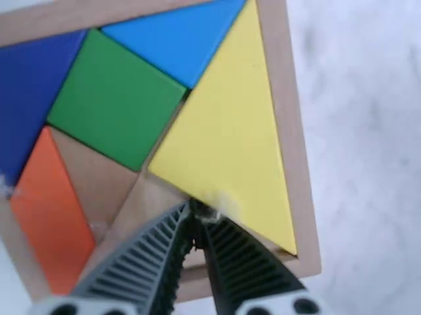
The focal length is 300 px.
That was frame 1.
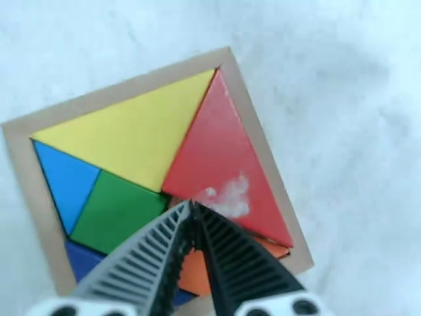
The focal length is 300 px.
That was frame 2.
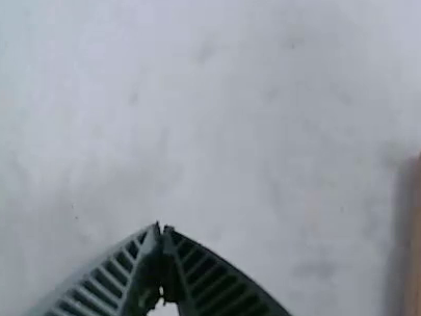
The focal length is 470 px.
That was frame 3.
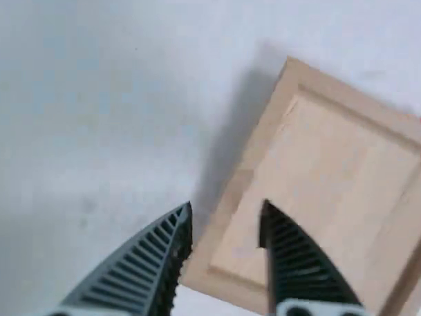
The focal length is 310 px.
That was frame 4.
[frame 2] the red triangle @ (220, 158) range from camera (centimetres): 15.4
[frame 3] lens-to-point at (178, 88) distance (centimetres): 17.3
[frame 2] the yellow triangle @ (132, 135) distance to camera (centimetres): 15.1
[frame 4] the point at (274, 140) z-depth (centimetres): 16.9
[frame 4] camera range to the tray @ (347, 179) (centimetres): 17.4
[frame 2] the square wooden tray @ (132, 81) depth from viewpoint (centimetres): 15.4
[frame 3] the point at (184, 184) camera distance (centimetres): 16.2
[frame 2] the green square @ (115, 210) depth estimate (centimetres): 14.8
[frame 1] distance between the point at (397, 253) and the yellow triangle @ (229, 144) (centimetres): 9.0
